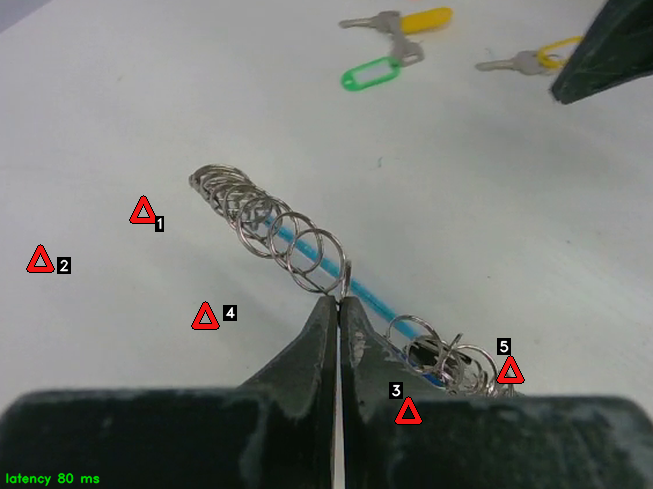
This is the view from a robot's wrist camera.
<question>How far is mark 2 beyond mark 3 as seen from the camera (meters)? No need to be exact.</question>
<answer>That's about 0.29 m.</answer>
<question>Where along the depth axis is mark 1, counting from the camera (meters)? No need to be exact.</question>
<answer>I'd say 0.33 m.</answer>
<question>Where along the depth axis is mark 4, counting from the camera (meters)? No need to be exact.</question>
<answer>Approximately 0.29 m.</answer>
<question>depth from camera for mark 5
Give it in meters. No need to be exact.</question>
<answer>Somewhere near 0.25 m.</answer>
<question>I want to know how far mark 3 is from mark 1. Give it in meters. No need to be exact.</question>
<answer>0.33 m or so.</answer>
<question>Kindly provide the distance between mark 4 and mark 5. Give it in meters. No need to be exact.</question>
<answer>Estimated: 0.19 m.</answer>
